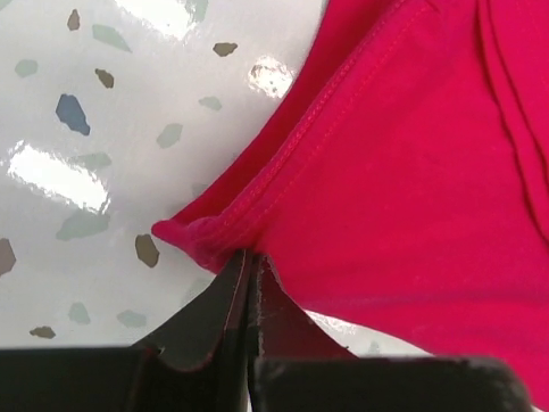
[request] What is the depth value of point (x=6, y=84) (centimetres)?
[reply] Approximately 15.3 centimetres.
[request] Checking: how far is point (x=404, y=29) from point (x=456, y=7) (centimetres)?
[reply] Roughly 2.5 centimetres in a straight line.
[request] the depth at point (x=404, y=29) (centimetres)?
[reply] About 16.1 centimetres from the camera.
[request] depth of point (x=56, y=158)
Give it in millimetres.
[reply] It's 161 millimetres away.
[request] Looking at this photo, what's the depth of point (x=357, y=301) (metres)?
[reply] Roughly 0.189 metres.
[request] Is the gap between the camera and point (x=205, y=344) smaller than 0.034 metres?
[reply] Nope.
